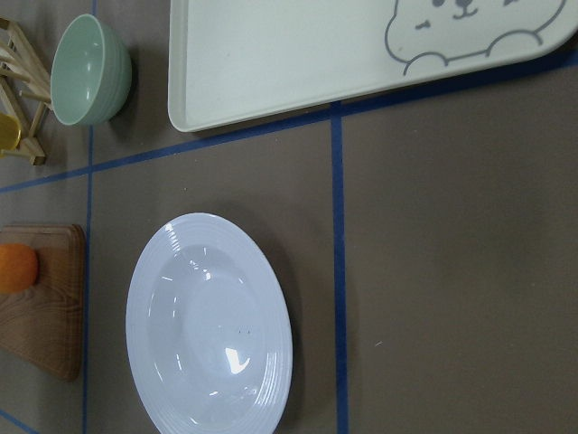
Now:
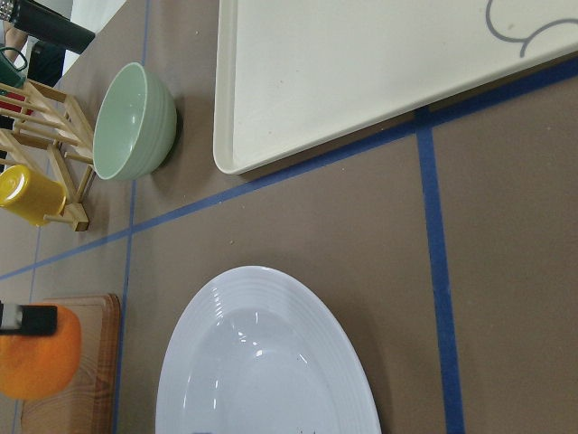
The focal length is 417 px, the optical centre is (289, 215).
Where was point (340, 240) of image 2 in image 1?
[272, 196]
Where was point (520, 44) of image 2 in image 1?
[404, 65]
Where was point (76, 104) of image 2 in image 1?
[21, 34]
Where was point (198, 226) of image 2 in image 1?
[155, 172]
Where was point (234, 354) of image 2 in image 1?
[188, 278]
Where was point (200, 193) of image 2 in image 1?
[157, 144]
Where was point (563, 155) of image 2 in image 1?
[420, 151]
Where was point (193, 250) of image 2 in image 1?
[152, 192]
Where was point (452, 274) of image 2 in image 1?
[346, 226]
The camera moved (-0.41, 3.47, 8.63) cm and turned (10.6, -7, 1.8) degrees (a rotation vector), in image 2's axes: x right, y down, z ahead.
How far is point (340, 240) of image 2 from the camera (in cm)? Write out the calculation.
Same point in image 1: (272, 196)
Lens distortion: small
Corrected for the turn = (272, 196) rotated by (-10.6, 7, -1.8) degrees = (324, 273)
Disparity in y = 273 − 240 = 33 px
Pixels from centre = 273 − 215 = 58 px
Depth = (focal length × move down − pixels from centre × move ahead) / disparity = (417 × 3.47 − 58 × 8.63) / 33 = (1446.99 − 500.54) / 33 = 946.45 / 33 = 28.7 cm
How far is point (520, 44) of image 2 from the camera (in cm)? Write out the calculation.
Same point in image 1: (404, 65)
Lens distortion: small
Corrected for the turn = (404, 65) rotated by (-10.6, 7, -1.8) degrees = (450, 139)
Disparity in y = 139 − 44 = 95 px
Pixels from centre = 139 − 215 = -76 px
Depth = (focal length × move down − pixels from centre × move ahead) / disparity = (417 × 3.47 − (-76) × 8.63) / 95 = (1446.99 − (-655.88)) / 95 = 2102.87 / 95 = 22.1 cm
